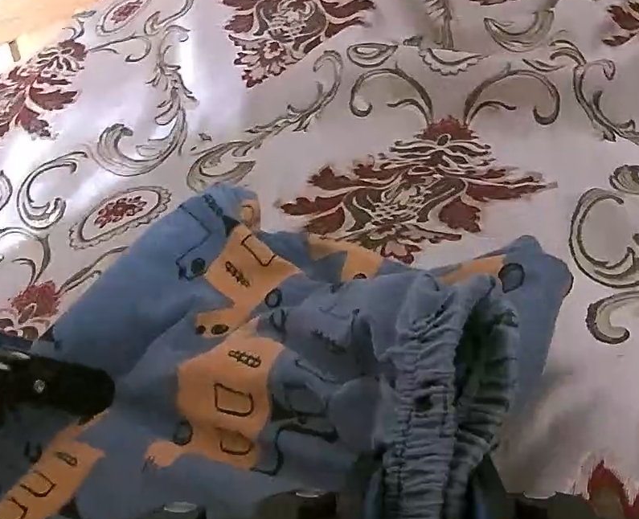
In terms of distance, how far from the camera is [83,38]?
565mm

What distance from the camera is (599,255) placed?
262mm

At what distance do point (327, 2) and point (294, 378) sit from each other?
476 millimetres

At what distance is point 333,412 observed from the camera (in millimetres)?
162

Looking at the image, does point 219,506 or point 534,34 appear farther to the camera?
point 534,34

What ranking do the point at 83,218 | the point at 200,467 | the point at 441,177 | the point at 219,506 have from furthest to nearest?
the point at 83,218
the point at 441,177
the point at 200,467
the point at 219,506

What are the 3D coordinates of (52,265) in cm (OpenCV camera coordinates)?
(-17.9, 0.0, 37.3)

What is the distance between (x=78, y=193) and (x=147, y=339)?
24.1 centimetres

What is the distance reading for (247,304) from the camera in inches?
9.88

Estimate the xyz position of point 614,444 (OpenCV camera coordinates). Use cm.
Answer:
(8.9, 5.6, 16.1)

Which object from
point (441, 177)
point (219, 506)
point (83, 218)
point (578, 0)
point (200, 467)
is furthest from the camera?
point (578, 0)

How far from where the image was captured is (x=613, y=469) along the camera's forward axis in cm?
15.4

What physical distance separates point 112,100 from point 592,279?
416mm

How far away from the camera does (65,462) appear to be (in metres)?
0.200

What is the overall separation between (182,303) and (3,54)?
581 mm

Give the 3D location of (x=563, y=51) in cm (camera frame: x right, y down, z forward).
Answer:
(18.4, -16.9, 42.4)

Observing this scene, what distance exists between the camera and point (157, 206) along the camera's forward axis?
1.363ft

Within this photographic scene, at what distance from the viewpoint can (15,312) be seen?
345 millimetres

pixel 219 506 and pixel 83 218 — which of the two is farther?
pixel 83 218

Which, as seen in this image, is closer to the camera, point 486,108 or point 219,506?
point 219,506

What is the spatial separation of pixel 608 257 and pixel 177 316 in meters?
0.196

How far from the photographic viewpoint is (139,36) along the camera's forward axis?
21.93 inches

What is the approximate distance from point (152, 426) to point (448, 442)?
0.129m
